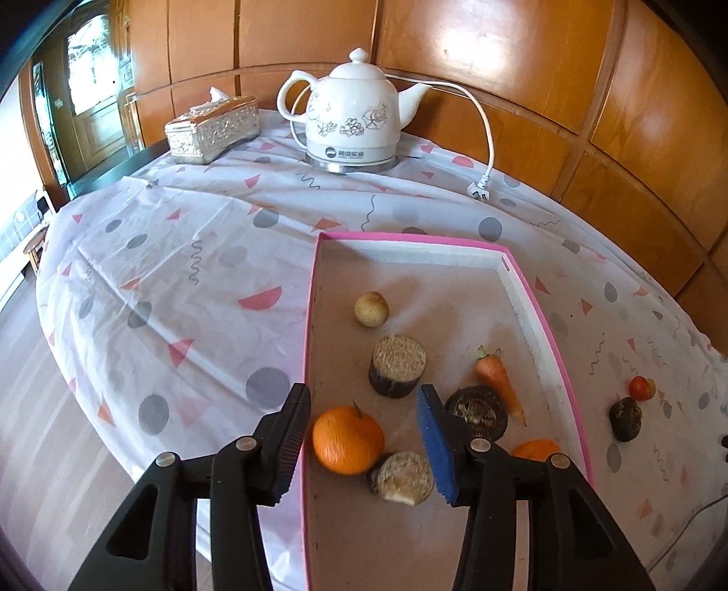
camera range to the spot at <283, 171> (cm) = 35.3
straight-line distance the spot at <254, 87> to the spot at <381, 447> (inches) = 30.1
